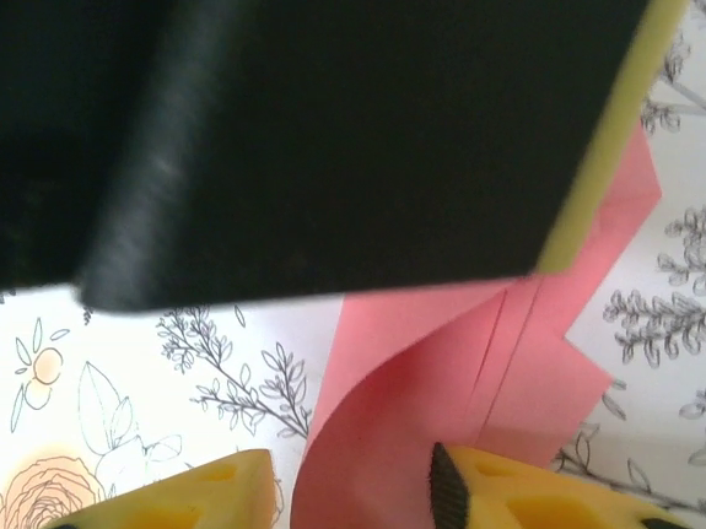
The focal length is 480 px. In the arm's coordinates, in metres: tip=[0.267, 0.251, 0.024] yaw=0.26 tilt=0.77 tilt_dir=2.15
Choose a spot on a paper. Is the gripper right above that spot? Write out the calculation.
Paper: at (419, 362)
Where the gripper would land: (363, 467)
Offset right in the image ≈ 0.012 m
Offset up in the image ≈ 0.022 m
Image right, in the arm's axes = (cos(yaw), sin(yaw)) = (cos(0.26), sin(0.26)) = (0.966, 0.257)
Image up, in the arm's axes = (-sin(yaw), cos(yaw)) = (-0.257, 0.966)
Move = offset right * image right + offset up * image up = 0.012 * (0.966, 0.257) + 0.022 * (-0.257, 0.966) = (0.006, 0.024) m
Target = tip + move = (0.267, 0.251) + (0.006, 0.024) = (0.273, 0.275) m
Length of the move = sqrt(0.006^2 + 0.024^2) = 0.025 m
Lined up (within 0.02 m)? 0.025 >= 0.02, so no
